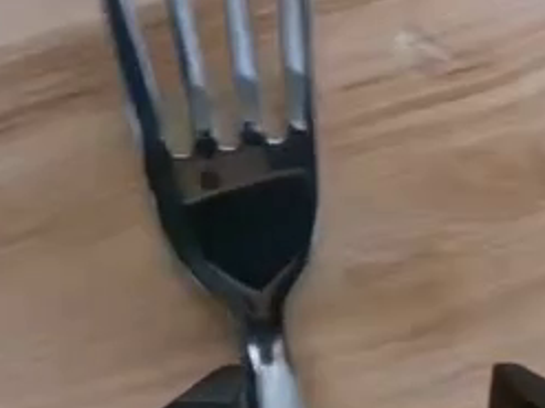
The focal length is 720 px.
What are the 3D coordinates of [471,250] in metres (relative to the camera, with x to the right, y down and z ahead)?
(0.033, 0.008, 0.117)

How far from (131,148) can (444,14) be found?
0.159ft

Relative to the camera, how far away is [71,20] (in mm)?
97

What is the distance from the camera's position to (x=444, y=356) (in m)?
0.124

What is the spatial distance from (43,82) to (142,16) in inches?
0.64

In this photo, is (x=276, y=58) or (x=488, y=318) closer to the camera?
(x=276, y=58)

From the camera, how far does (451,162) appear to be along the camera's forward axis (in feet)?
0.366

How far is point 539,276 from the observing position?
0.396ft

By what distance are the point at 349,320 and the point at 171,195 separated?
1.48 inches

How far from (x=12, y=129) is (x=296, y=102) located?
3.9cm

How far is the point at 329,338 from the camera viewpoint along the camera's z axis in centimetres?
11.9

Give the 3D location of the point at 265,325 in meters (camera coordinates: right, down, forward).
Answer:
(-0.001, 0.019, 0.110)

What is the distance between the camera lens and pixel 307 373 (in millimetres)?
121

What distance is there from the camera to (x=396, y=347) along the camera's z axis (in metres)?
0.122

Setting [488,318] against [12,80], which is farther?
[488,318]

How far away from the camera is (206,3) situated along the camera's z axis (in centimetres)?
9.7

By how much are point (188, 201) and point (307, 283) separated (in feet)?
0.082

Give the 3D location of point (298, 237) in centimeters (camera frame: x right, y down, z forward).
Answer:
(0.4, 0.5, 10.6)

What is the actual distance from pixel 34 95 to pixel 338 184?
0.045m

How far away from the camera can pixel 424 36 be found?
0.104m
